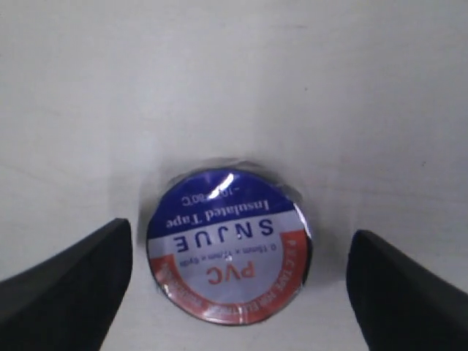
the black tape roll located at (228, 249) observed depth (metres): 0.11
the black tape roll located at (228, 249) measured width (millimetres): 50
